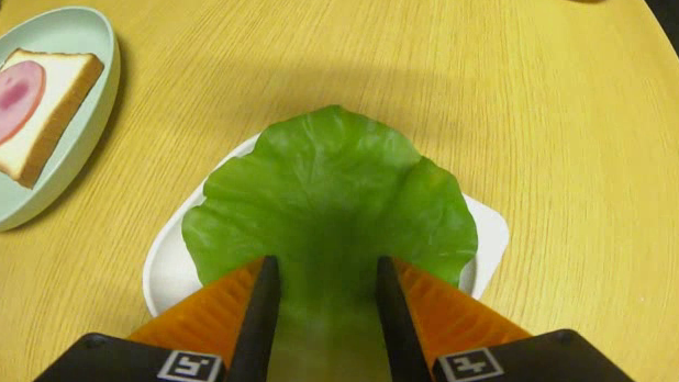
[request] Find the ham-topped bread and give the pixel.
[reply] (29,113)
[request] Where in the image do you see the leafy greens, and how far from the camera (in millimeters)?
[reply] (330,201), 161 millimeters
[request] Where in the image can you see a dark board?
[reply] I can't answer that: there isn't a dark board in the photo.
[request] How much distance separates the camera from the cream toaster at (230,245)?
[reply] This image doesn't seem to have a cream toaster in it.
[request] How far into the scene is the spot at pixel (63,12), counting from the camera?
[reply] Roughly 195 millimeters
